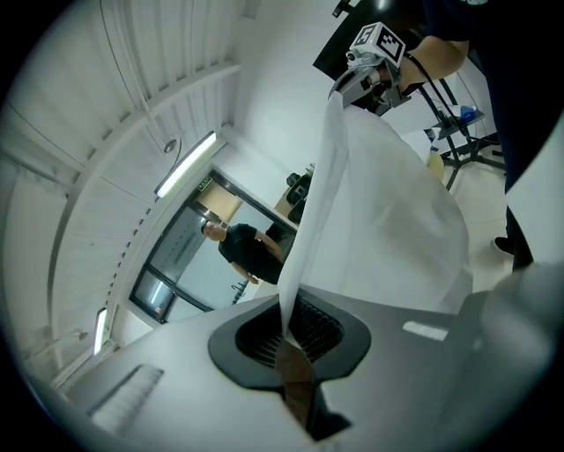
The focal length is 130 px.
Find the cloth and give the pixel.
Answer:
(370, 220)

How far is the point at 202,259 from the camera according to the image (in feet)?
8.086

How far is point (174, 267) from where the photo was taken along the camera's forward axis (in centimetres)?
224.8

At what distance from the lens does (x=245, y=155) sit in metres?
2.694

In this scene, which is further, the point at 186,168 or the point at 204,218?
the point at 204,218

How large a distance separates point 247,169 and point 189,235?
1.859 metres

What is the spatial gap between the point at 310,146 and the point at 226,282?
10.057 feet

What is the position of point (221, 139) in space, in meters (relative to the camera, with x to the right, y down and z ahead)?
(-1.352, -1.806, 2.457)

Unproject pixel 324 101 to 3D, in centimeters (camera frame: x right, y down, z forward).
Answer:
(49.0, -144.8, 123.7)

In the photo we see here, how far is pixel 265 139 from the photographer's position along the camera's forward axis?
2.300 m

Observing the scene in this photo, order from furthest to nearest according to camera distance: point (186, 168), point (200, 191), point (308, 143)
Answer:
point (200, 191) → point (308, 143) → point (186, 168)

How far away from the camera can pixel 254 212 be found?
2.982 m

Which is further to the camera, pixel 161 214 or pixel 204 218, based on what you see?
pixel 204 218

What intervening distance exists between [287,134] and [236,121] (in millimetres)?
1151

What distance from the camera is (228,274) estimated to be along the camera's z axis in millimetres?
2603

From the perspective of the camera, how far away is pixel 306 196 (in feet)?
3.453

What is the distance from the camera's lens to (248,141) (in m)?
2.474

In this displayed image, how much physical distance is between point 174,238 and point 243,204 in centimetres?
169.6
